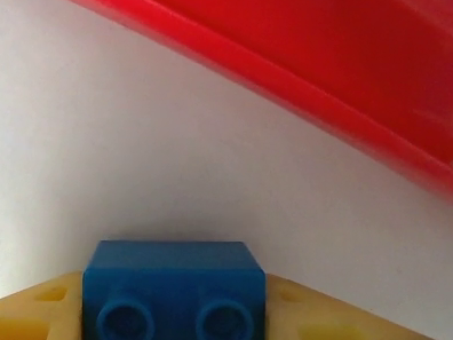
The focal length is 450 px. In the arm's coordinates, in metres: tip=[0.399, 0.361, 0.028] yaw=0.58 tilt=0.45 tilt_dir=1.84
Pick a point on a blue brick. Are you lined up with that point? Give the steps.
Blue brick: pixel (172, 302)
Spot straight below the gripper: (173, 297)
Gap right in the image: about -0.003 m
Gap up in the image: about 0.007 m
Image right, in the arm's axes = (cos(yaw), sin(yaw)) = (cos(0.58), sin(0.58)) = (0.836, 0.548)
Image up, in the arm's axes = (-sin(yaw), cos(yaw)) = (-0.548, 0.836)
Move = gap right * image right + gap up * image up = -0.003 * (0.836, 0.548) + 0.007 * (-0.548, 0.836) = (-0.006, 0.004) m
Goal = tip + move = (0.399, 0.361) + (-0.006, 0.004) = (0.393, 0.365) m
Distance to move = sqrt((-0.006)^2 + 0.004^2) = 0.007 m
Lined up (within 0.02 m)? 0.007 < 0.02, so yes
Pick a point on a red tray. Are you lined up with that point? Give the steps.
Red tray: pixel (261, 56)
Spot straight below the gripper: (173, 297)
Gap right in the image: about 0.010 m
Gap up in the image: about 0.048 m
Image right, in the arm's axes = (cos(yaw), sin(yaw)) = (cos(0.58), sin(0.58)) = (0.836, 0.548)
Image up, in the arm's axes = (-sin(yaw), cos(yaw)) = (-0.548, 0.836)
Move = gap right * image right + gap up * image up = 0.010 * (0.836, 0.548) + 0.048 * (-0.548, 0.836) = (-0.018, 0.046) m
Goal = tip + move = (0.399, 0.361) + (-0.018, 0.046) = (0.381, 0.407) m
Distance to move = sqrt((-0.018)^2 + 0.046^2) = 0.049 m
Lined up (within 0.02 m)? 0.049 >= 0.02, so no
